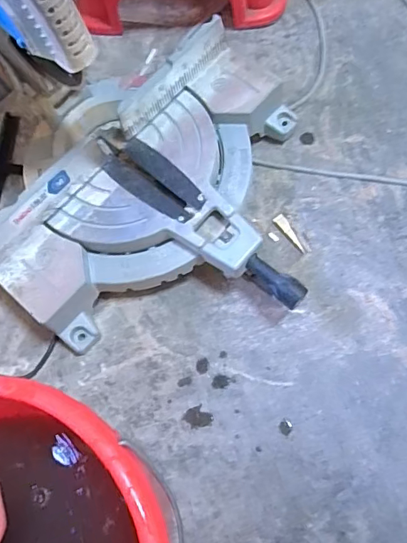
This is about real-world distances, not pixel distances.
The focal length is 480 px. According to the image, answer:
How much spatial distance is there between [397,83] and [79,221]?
1.951ft

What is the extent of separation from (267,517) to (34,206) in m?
0.507

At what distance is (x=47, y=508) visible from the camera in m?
0.472

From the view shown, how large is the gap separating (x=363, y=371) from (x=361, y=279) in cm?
13.7

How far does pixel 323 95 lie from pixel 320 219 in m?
0.238

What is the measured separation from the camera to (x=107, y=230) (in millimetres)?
676

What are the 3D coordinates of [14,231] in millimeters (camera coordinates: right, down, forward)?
(-254, -54, 654)

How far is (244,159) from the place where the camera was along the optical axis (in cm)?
71.6

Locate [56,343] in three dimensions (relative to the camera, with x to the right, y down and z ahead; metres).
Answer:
(-0.215, 0.106, 0.708)

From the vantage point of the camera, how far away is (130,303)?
0.726 meters

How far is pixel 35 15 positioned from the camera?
455 millimetres

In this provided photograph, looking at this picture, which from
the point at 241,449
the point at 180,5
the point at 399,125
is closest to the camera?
the point at 241,449

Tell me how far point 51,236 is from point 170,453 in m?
0.341

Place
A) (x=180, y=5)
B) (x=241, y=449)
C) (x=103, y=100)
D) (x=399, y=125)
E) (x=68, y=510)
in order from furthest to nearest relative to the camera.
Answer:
(x=180, y=5)
(x=399, y=125)
(x=103, y=100)
(x=241, y=449)
(x=68, y=510)

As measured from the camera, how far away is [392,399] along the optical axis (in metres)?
0.652

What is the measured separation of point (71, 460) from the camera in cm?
47.3

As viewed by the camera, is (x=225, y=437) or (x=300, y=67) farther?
(x=300, y=67)

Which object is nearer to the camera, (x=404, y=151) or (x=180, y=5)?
(x=404, y=151)

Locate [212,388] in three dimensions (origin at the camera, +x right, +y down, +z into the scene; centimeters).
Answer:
(1.3, 16.4, 67.0)

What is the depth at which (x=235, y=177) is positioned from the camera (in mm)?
704

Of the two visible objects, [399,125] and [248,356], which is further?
[399,125]

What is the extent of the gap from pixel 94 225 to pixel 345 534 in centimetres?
52.6

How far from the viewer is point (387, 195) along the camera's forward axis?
75.9cm
